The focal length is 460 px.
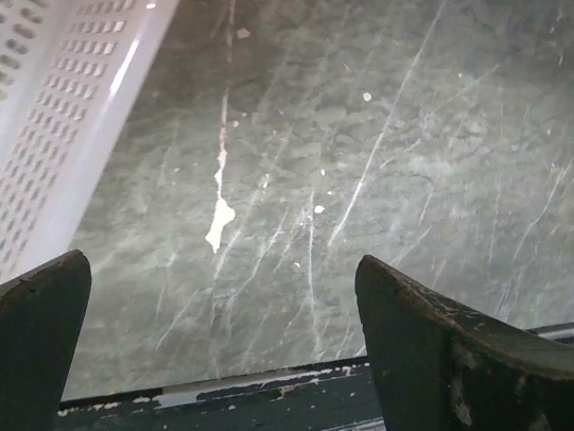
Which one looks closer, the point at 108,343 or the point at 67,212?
the point at 67,212

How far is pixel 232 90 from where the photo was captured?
1.017ft

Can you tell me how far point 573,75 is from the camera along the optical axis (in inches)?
18.64

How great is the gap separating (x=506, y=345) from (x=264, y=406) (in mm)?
335

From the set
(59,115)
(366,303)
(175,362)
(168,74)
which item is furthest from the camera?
(175,362)

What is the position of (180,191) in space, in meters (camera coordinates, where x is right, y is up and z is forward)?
(-0.073, 0.016, 0.308)

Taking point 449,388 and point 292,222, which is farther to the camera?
point 292,222

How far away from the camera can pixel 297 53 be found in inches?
12.88

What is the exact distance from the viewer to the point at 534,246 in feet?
1.65

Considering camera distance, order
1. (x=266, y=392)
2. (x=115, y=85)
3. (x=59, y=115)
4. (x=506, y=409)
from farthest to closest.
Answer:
(x=266, y=392)
(x=59, y=115)
(x=115, y=85)
(x=506, y=409)

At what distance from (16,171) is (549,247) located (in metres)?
0.51

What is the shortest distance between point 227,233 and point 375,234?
134 millimetres

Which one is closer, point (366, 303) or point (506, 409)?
point (506, 409)

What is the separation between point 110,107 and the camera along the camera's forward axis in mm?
180

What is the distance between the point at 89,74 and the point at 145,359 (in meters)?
0.21

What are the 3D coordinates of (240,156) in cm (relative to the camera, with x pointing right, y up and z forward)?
(-3.4, 4.2, 32.3)

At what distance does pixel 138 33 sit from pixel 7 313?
0.13m

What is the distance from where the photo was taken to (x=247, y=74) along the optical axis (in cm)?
31.3

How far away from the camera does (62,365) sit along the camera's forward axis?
0.12 metres

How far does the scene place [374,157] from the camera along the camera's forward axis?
379 millimetres

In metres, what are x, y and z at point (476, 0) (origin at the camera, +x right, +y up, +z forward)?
(0.158, 0.180, 0.395)

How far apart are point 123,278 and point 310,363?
0.591 feet

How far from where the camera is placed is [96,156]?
7.13 inches
